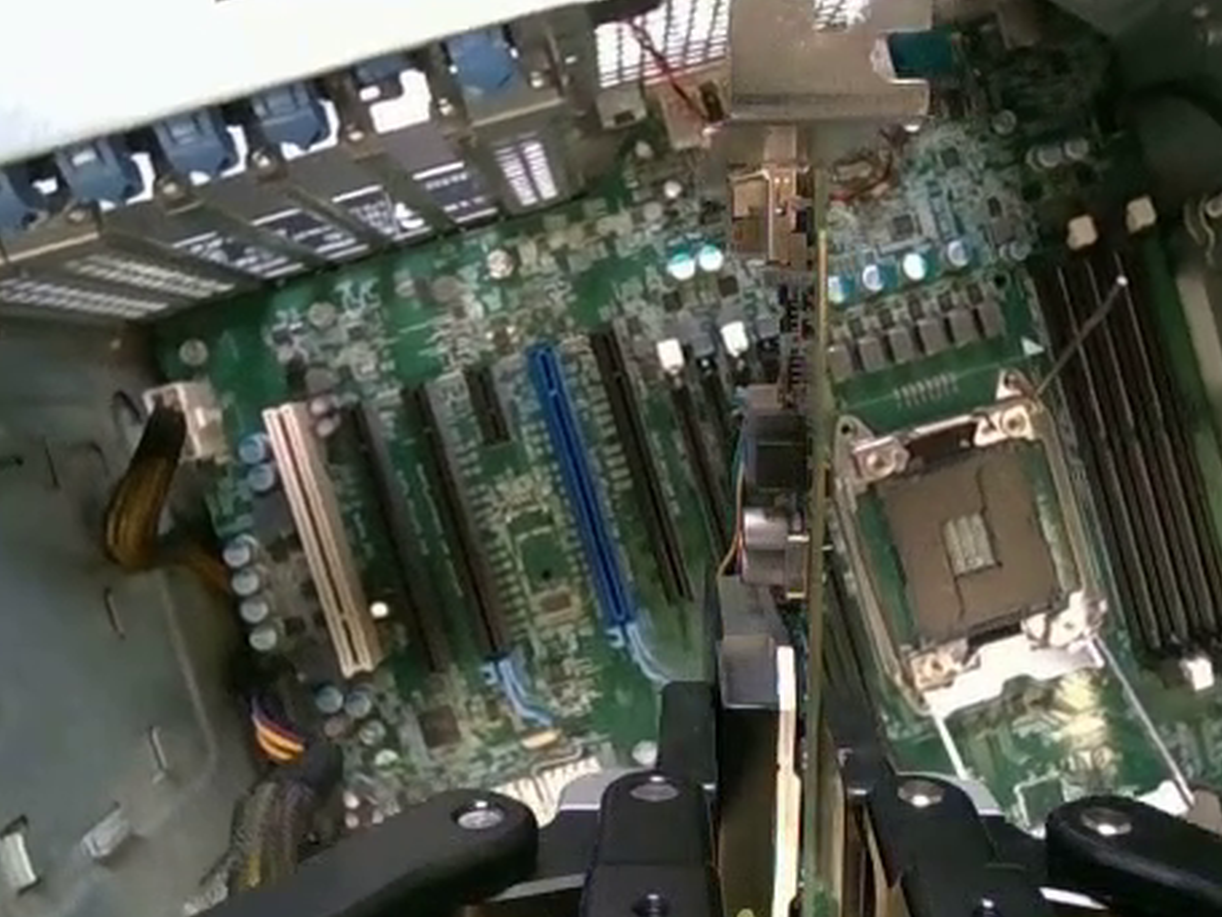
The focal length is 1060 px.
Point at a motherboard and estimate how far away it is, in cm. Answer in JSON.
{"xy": [497, 467], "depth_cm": 33.9}
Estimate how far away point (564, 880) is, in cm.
10.1
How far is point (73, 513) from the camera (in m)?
0.274
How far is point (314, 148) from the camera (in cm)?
22.3
